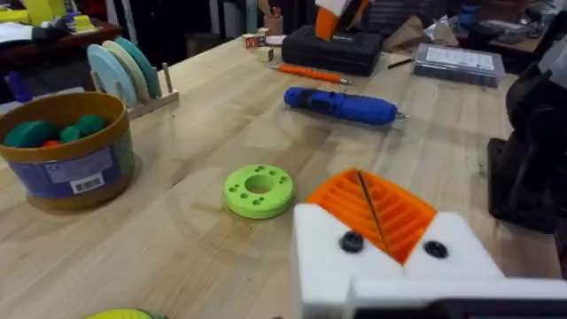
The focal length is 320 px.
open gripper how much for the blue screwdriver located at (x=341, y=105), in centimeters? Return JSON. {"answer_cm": 4.6}
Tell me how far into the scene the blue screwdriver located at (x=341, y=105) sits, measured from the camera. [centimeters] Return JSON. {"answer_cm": 58.0}
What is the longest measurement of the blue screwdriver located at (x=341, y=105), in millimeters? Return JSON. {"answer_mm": 209}
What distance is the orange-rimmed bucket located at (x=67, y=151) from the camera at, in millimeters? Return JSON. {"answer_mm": 339}
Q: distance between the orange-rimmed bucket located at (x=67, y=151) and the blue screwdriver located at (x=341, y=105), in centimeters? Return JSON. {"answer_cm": 42.1}
